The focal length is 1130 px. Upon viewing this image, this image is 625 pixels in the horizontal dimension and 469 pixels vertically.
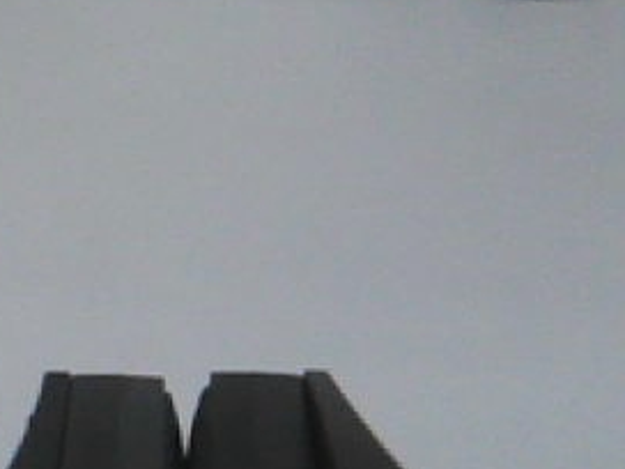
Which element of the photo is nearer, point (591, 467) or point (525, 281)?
point (591, 467)

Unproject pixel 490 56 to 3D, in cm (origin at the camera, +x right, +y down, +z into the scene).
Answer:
(35.1, -35.5, 228.9)

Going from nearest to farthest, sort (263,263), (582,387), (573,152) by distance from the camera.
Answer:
(582,387) < (263,263) < (573,152)

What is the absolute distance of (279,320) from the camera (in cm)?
156.7

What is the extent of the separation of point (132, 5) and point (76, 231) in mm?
840

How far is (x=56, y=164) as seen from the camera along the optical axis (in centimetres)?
184.0

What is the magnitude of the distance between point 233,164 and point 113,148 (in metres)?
0.206

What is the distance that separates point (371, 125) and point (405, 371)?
641mm

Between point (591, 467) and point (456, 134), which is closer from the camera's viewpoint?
point (591, 467)

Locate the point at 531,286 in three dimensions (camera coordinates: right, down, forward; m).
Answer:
(0.310, 0.072, 1.681)

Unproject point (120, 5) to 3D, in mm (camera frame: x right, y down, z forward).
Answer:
(-407, -488, 2372)

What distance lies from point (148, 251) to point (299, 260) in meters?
0.223

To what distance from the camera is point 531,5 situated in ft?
8.257

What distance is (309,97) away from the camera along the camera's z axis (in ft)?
6.886

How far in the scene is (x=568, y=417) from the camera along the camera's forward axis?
1.468 meters

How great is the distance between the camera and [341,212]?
1.792 metres

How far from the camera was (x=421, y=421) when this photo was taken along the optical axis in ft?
4.708

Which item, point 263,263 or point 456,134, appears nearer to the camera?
point 263,263

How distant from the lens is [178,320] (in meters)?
1.546

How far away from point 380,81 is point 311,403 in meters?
2.059

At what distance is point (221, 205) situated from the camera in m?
1.781

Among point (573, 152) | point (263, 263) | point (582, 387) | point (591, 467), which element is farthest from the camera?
point (573, 152)

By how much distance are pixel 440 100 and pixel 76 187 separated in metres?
0.720
